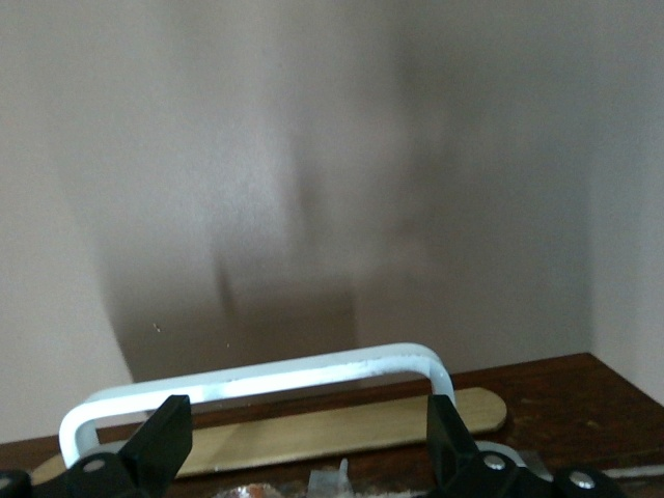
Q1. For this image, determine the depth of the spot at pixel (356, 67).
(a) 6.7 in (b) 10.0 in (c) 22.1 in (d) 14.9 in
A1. b

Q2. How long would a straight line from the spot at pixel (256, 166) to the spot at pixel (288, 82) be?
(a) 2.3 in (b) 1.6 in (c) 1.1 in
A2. a

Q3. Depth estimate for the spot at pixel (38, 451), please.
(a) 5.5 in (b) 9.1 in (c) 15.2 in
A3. b

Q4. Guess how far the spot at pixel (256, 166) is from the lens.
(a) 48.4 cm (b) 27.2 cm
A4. b

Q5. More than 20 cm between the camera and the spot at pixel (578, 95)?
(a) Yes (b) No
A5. a

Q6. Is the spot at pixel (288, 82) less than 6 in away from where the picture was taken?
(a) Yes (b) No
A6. b

